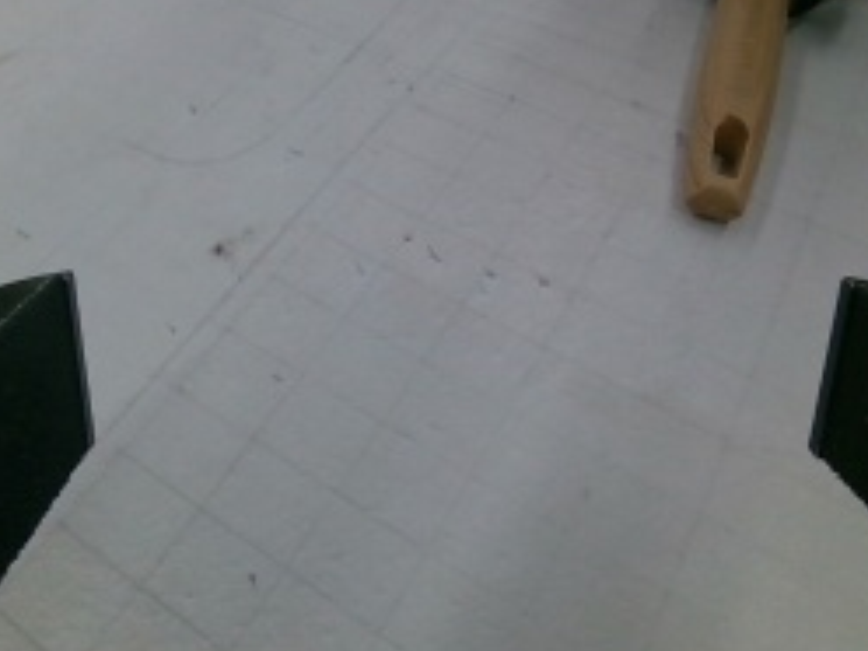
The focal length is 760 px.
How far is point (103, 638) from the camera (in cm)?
15.4
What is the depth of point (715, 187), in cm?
21.3
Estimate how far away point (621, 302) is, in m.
0.204
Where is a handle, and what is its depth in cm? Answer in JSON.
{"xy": [747, 33], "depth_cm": 24.3}
